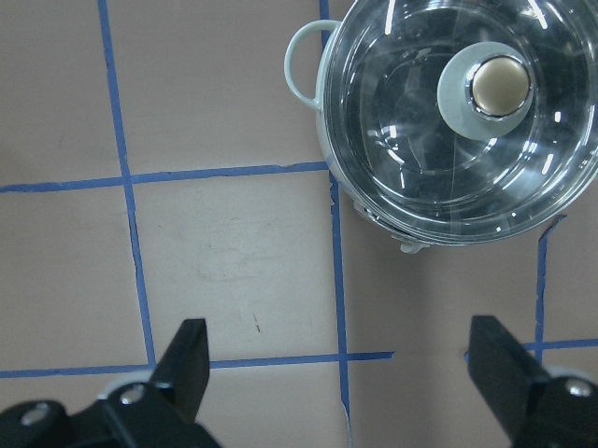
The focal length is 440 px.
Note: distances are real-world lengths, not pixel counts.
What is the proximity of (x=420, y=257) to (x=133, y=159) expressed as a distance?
1.150 ft

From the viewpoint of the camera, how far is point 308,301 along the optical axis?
52.7 centimetres

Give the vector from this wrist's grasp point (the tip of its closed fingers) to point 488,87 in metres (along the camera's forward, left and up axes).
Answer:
(0.132, -0.110, 0.129)

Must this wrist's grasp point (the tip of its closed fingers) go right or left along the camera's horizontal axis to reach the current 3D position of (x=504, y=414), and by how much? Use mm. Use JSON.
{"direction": "right", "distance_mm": 42}

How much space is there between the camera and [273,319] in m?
0.53

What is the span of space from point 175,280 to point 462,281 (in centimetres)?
34.3

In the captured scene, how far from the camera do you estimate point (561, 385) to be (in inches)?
4.01

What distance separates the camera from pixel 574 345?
53.1 cm

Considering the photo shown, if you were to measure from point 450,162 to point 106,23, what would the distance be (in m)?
0.39

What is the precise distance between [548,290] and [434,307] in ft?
0.45

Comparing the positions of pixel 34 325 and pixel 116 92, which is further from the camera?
pixel 34 325

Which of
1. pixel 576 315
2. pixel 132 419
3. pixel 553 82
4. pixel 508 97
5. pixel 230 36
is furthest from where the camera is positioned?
pixel 576 315

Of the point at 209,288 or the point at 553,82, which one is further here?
the point at 209,288

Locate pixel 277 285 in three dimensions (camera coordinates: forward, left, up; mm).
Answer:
(524, 35, -75)

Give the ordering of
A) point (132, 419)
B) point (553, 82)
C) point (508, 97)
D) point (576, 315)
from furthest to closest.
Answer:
point (576, 315) > point (553, 82) > point (508, 97) > point (132, 419)

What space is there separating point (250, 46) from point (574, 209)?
1.340 ft

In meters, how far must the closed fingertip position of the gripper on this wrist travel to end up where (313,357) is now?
0.40

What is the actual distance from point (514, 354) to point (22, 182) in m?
0.55

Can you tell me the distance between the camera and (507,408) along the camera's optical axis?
11.7 cm

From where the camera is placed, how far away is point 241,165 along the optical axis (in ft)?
1.64

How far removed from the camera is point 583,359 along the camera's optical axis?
1.751 feet

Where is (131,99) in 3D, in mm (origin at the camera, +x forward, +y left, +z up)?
(487, 196, 138)

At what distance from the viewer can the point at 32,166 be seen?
503mm

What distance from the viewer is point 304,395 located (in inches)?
21.64

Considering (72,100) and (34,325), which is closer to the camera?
(72,100)

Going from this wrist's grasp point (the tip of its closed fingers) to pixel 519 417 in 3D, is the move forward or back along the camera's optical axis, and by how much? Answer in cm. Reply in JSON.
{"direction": "back", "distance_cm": 5.0}

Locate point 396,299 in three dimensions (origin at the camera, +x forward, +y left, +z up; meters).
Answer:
(0.524, -0.108, -0.092)
